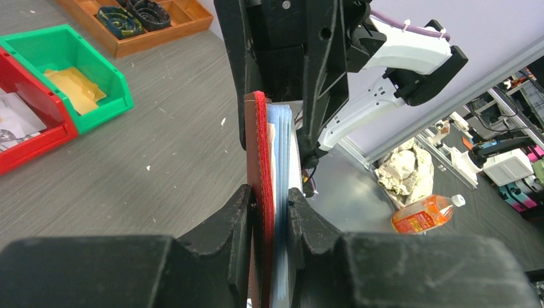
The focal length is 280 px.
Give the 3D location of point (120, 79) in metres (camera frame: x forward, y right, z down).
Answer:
(0.521, -0.287, -0.144)

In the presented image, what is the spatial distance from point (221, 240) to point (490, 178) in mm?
5096

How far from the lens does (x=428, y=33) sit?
42.1 cm

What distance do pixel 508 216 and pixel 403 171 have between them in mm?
3981

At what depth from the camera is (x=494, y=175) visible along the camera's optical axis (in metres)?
3.908

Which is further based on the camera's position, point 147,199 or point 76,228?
point 147,199

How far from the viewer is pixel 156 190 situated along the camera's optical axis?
526 millimetres

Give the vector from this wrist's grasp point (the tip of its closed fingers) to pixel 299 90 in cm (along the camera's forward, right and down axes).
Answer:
(9.6, 2.7, -7.5)

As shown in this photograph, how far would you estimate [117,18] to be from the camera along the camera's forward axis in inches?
24.60

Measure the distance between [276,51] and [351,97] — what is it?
0.689 metres

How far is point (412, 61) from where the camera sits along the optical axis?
0.422 metres

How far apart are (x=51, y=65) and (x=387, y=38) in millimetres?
599

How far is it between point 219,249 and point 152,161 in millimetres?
535

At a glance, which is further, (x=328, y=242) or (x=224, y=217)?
(x=224, y=217)

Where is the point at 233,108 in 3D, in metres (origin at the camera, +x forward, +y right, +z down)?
(0.753, -0.104, -0.128)

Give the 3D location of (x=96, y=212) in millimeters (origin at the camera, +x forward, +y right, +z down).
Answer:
(453, -289, 93)

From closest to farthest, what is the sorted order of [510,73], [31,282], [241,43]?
[31,282] < [241,43] < [510,73]

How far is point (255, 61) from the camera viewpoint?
0.226m

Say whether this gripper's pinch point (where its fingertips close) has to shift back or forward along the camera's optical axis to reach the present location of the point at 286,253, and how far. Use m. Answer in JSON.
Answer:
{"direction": "back", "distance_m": 0.031}

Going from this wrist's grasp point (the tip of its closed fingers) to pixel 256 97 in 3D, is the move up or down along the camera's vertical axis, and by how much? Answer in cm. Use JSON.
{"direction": "up", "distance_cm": 4.1}

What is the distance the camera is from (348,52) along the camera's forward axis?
315mm

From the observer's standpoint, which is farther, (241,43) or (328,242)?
(241,43)

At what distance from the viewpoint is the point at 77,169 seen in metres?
0.470

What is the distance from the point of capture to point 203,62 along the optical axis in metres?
0.786

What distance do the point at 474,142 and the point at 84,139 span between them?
1.463 m

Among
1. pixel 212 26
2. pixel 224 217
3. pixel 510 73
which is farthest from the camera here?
pixel 212 26

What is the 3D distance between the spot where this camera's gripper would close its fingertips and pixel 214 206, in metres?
0.448
